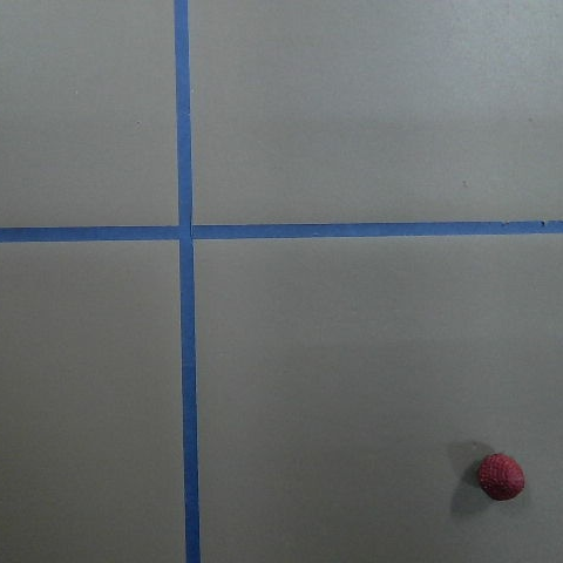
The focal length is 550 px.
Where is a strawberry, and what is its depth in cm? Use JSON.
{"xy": [500, 474], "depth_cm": 37.2}
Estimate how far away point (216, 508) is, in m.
0.380
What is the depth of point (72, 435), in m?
0.374
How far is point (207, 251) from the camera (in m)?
0.385
